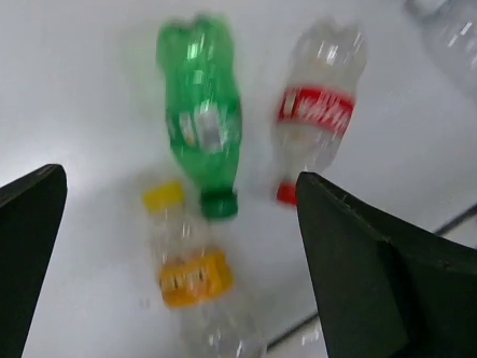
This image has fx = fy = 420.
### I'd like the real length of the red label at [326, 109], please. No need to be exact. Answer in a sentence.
I'd guess 56mm.

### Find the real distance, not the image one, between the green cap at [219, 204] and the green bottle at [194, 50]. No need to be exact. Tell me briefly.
Looks like 123mm.

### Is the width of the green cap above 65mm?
nope

